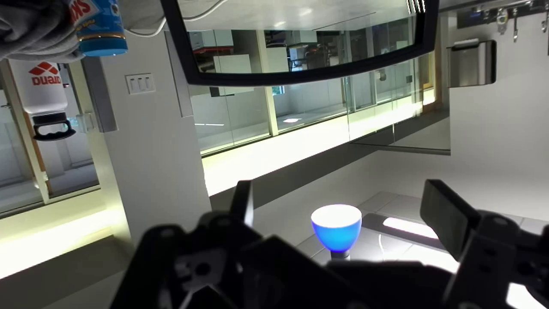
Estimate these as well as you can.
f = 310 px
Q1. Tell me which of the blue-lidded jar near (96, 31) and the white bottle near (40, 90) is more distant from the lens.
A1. The white bottle.

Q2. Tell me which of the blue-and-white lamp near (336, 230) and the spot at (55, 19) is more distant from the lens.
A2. The blue-and-white lamp near (336, 230).

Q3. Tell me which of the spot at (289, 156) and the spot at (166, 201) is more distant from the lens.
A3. The spot at (289, 156).

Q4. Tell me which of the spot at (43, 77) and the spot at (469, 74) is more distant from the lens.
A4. The spot at (469, 74).

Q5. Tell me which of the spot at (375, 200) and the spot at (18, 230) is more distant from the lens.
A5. The spot at (375, 200).

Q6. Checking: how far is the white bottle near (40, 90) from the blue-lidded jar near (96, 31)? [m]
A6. 0.35 metres.

